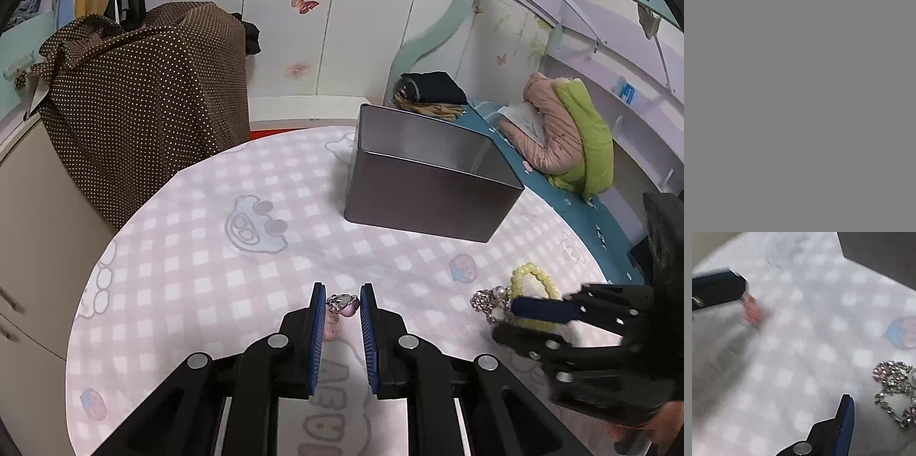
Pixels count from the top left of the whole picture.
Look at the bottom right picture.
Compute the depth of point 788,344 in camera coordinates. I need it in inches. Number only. 7
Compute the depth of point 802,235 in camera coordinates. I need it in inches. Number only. 11
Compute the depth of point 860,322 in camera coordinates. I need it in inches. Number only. 7
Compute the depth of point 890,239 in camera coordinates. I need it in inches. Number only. 6
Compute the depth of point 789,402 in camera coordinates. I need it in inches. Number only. 6
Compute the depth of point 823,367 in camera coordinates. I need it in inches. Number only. 6
